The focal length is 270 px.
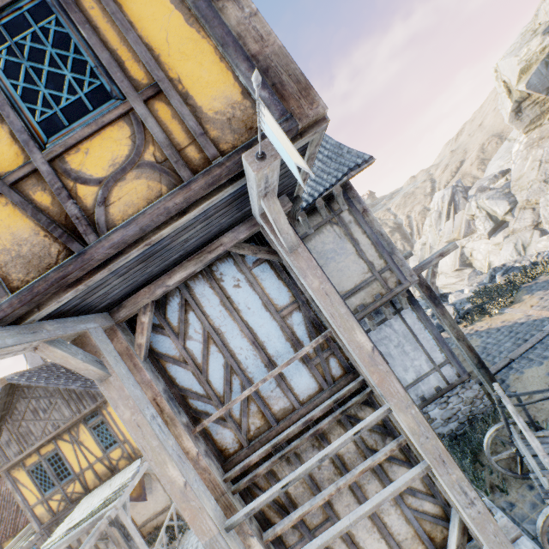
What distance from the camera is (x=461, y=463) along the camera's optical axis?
20.3 ft

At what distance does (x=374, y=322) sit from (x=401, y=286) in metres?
1.24

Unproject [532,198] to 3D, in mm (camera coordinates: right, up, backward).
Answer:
(26162, 7705, -27859)

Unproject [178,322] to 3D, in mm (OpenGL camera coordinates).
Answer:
(-1496, -758, -4293)

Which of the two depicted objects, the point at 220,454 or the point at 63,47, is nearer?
the point at 63,47

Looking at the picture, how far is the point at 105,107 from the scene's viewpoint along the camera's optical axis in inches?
99.0

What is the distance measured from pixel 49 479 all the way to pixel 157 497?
4.61 m

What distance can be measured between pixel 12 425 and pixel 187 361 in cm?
1292

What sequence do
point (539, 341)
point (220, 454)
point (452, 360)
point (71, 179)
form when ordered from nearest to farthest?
1. point (71, 179)
2. point (220, 454)
3. point (452, 360)
4. point (539, 341)

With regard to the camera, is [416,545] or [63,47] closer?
[63,47]

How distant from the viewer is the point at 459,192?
37.8 meters

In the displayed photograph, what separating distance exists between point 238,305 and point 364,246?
3.89 metres

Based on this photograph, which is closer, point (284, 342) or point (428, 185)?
point (284, 342)

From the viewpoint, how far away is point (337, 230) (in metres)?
6.79

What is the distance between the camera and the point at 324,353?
4.30 m

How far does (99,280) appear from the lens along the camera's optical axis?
9.24 ft

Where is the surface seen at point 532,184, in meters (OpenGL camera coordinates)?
(26.31, 9.15, -28.02)

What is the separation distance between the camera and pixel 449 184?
51.6 metres

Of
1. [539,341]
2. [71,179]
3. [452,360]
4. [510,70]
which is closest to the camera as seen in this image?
[71,179]

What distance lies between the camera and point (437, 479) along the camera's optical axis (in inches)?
153

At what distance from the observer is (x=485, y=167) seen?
150ft

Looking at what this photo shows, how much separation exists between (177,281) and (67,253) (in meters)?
1.62

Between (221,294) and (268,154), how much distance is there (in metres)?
2.55
